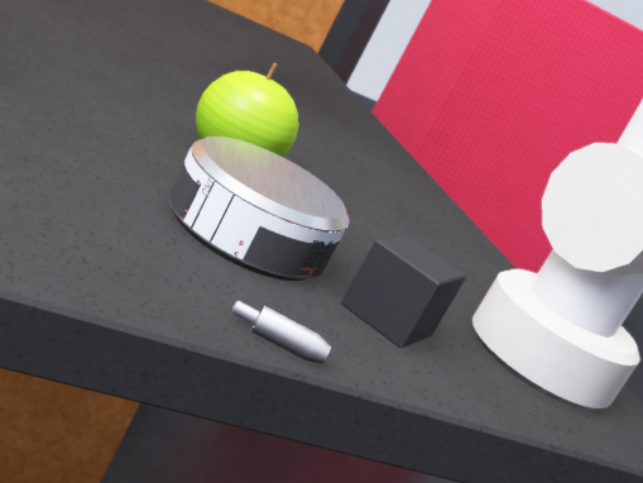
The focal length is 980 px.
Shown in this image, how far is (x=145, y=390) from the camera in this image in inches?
14.40

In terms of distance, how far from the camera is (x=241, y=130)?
0.543 m

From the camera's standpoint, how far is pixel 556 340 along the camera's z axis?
0.481 metres

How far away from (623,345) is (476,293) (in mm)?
105

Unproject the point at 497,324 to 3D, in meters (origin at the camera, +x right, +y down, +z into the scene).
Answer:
(0.089, 0.042, 0.501)

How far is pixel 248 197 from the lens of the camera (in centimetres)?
43.7

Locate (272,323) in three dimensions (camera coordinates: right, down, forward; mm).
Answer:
(-20, 32, 390)

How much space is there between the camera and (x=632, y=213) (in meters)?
0.463

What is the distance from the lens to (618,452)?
0.473 m

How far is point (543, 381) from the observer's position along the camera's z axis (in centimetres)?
48.7

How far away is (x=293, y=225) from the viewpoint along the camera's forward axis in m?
0.441

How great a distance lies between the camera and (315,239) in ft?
1.480

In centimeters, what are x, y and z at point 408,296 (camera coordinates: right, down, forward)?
(4.0, 2.5, 45.1)
